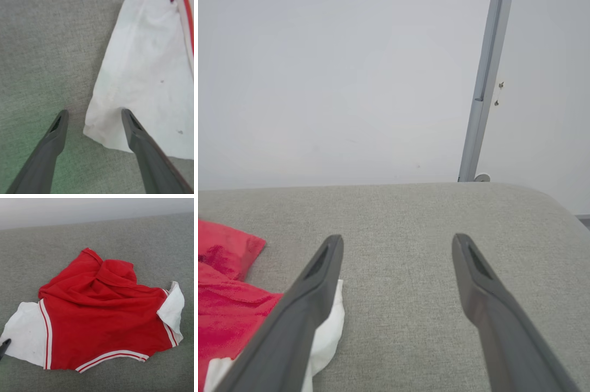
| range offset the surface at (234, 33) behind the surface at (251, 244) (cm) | 18.3 |
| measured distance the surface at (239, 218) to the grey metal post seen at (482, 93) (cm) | 54.5 |
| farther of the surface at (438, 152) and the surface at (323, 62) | surface at (438, 152) |
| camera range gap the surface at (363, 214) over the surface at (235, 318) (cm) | 16.7 |
